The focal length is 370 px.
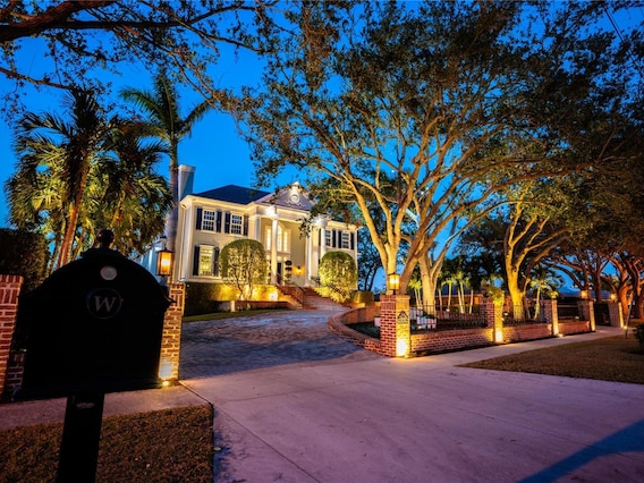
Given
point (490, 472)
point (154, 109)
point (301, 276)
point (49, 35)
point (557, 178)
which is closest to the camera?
point (490, 472)

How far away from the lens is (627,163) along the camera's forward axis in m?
11.7

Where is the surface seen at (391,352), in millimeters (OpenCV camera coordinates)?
(1859, 2951, 9730)

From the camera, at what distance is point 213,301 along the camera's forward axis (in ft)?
73.1

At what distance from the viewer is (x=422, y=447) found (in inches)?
139

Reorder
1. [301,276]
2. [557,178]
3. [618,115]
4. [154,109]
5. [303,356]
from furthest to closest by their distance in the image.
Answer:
[301,276]
[154,109]
[557,178]
[618,115]
[303,356]

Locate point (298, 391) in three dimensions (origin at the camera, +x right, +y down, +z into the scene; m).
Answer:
(-0.37, 2.37, 5.76)

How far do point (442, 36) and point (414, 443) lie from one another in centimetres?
1116

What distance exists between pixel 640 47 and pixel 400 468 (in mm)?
13999

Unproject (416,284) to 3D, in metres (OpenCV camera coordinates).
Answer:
(6.69, 3.01, 25.79)

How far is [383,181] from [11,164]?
13.7 meters

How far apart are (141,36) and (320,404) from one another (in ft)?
20.5

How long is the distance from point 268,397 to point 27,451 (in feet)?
9.37

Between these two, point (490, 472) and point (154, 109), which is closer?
point (490, 472)

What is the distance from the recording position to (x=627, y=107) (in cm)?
1173

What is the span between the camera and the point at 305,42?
646 cm

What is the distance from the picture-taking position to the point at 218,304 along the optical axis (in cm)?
2221

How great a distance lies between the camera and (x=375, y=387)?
616 cm

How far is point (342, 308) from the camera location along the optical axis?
886 inches

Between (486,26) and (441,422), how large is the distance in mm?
10411

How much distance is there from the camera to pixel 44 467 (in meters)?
2.91

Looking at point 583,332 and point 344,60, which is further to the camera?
point 583,332
